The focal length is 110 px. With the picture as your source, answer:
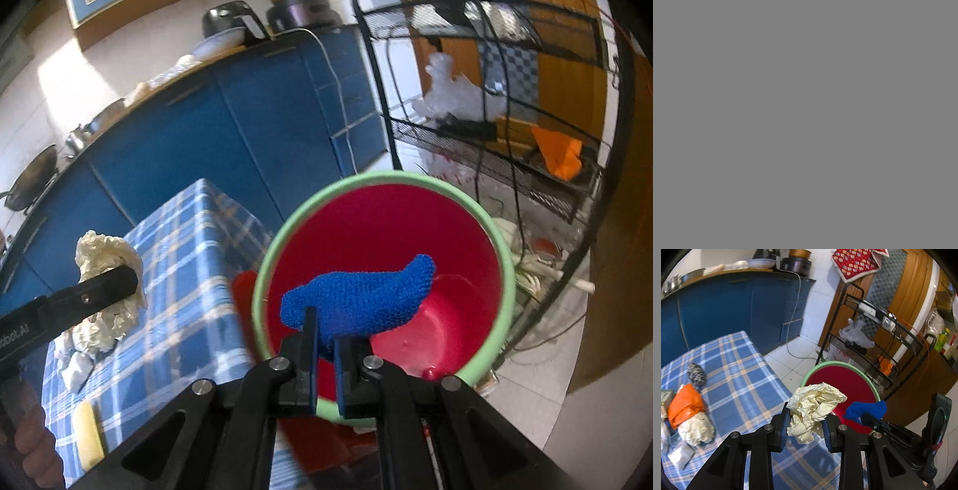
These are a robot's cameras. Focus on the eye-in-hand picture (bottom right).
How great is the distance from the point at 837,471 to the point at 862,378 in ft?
0.937

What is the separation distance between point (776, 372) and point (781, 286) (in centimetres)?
73.6

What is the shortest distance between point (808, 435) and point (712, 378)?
0.795ft

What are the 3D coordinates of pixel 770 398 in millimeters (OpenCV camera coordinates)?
(-69, 41, 206)

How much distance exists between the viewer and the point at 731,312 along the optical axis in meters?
0.486

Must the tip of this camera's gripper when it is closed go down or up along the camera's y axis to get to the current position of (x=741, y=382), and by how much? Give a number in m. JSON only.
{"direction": "up", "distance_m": 0.021}

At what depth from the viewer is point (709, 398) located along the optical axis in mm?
166

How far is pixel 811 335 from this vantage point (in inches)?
54.44

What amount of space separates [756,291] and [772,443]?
2.665 ft

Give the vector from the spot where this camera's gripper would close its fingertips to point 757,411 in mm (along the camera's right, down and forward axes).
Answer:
(-87, 29, 51)

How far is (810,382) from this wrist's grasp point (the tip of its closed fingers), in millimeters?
191

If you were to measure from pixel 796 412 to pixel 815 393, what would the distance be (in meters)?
0.026

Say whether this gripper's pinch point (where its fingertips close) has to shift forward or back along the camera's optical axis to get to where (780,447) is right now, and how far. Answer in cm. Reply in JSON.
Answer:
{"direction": "back", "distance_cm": 6.9}

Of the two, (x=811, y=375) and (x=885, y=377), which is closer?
(x=811, y=375)

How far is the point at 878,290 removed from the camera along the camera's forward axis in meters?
0.678

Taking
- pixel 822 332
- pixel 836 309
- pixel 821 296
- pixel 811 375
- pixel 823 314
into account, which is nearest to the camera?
pixel 811 375

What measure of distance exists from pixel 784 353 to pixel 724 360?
3.151ft

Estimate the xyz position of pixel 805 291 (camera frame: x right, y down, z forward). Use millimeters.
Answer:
(-18, -889, 965)

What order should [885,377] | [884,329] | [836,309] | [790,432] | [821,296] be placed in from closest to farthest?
[790,432] → [885,377] → [836,309] → [884,329] → [821,296]

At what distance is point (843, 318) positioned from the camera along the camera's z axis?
3.343 feet

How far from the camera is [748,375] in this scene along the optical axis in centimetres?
22.8

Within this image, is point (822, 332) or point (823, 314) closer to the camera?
point (823, 314)

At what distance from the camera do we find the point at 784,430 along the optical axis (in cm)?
7.8

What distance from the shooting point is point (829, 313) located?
1086mm

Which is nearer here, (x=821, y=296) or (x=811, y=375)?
(x=811, y=375)

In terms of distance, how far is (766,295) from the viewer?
0.634 metres

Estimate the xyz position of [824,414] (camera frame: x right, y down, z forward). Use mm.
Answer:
(15, 32, 91)
